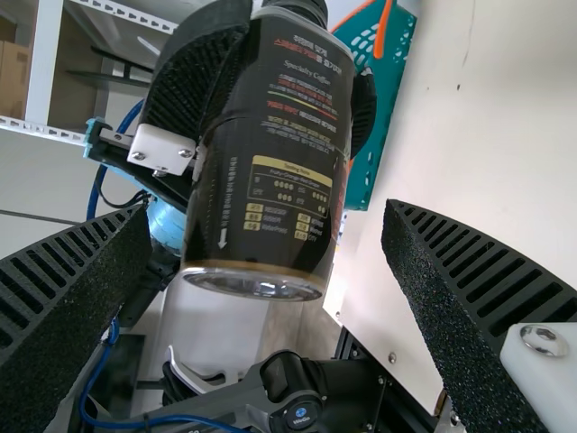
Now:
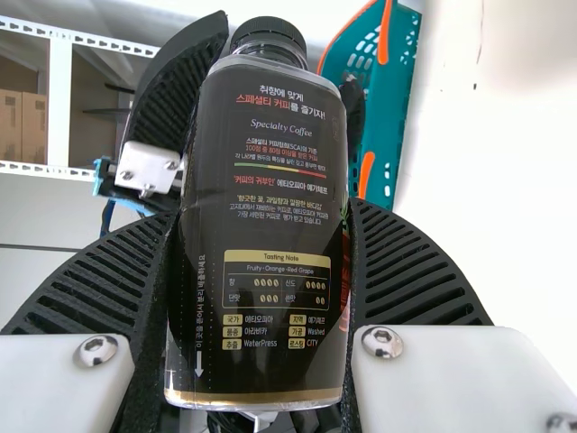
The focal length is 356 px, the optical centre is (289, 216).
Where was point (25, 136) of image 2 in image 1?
[2, 88]
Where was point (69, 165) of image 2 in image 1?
[48, 124]
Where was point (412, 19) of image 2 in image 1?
[408, 21]
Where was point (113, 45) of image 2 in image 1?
[107, 7]
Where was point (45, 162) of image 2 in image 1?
[22, 118]
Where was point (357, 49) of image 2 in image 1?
[352, 44]
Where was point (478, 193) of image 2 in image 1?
[451, 183]
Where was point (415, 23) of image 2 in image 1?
[410, 25]
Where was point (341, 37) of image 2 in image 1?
[338, 30]
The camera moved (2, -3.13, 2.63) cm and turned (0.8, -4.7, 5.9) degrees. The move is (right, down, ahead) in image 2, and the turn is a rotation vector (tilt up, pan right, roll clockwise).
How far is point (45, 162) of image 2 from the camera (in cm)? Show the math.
In image 1: (22, 118)
Lens distortion: small
With the camera's turn undone = (22, 118) rotated by (-0.8, 4.7, -5.9) degrees = (58, 153)
Disparity in x = 58 - 45 = 13 px
Pixels from centre = 58 - 289 = -231 px
Depth = (focal length * move right - pixels from centre * move ahead) / disparity = (356 * 2 - (-231) * 2.63) / 13 = (712 - (-607.53)) / 13 = 1319.53 / 13 = 101.5 cm
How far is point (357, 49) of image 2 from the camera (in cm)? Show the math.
In image 1: (352, 44)
Lens distortion: small
With the camera's turn undone = (352, 44) rotated by (-0.8, 4.7, -5.9) degrees = (364, 40)
Disparity in y = 40 - 49 = -9 px, too small to triangulate
Depth by eye ~ 71.1 cm
